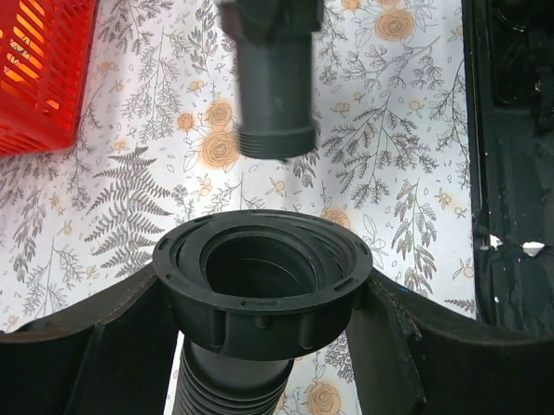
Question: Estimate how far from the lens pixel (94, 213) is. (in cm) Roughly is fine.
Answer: Around 39 cm

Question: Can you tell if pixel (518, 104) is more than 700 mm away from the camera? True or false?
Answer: False

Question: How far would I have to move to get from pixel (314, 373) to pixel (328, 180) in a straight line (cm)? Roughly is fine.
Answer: Around 17 cm

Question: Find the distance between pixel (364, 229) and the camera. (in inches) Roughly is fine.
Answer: Around 13 in

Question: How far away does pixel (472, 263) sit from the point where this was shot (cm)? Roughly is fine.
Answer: Around 30 cm

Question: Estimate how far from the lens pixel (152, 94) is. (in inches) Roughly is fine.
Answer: Around 16 in

